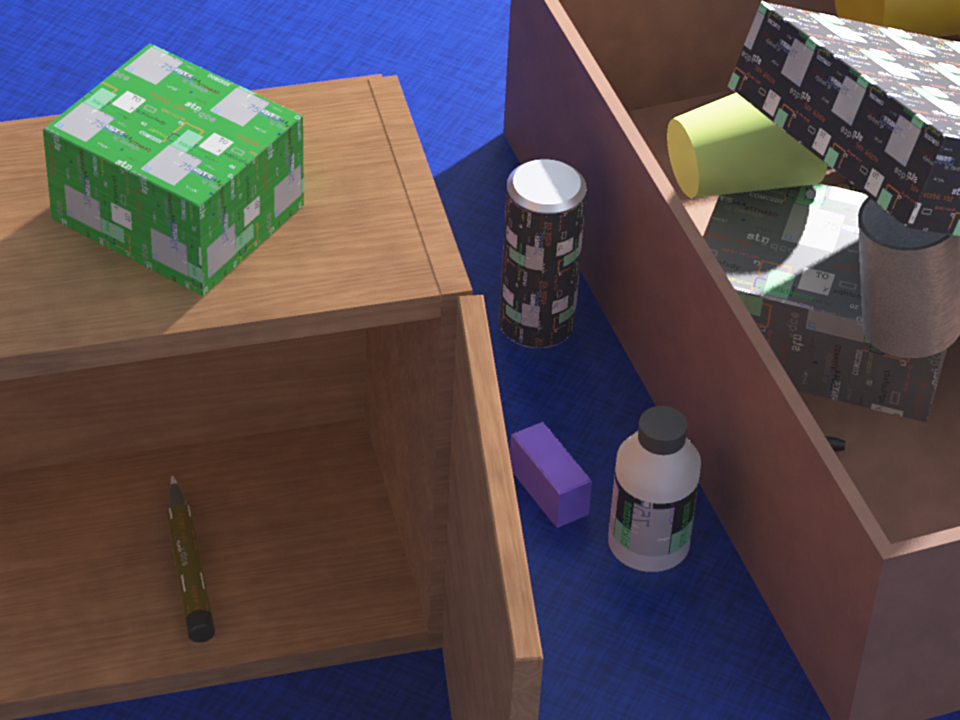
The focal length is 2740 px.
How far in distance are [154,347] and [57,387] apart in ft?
0.933

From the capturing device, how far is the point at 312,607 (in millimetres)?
1705

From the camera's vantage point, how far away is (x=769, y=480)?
1.691 metres

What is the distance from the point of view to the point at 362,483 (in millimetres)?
1780

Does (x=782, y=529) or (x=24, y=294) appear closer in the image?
(x=24, y=294)

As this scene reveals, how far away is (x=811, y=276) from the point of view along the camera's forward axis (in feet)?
6.041

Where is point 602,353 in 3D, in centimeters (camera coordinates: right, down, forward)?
(8.5, -0.5, 189.8)

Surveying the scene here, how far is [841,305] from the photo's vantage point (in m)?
1.822

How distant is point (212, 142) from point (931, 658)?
0.535m

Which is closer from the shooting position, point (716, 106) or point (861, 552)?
point (861, 552)

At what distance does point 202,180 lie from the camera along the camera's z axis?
1449 mm

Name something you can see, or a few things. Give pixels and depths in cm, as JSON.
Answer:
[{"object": "box", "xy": [175, 168], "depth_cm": 145.5}, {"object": "cup", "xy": [736, 151], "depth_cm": 185.0}]

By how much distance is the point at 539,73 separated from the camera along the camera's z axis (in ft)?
6.386

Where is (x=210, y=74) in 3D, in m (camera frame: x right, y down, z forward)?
(-0.149, -0.158, 1.512)

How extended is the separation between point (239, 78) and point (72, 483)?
445 millimetres

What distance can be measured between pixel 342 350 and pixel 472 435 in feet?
1.098

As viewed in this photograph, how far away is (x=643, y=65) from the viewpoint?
2051 mm

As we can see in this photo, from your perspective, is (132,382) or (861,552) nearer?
(861,552)
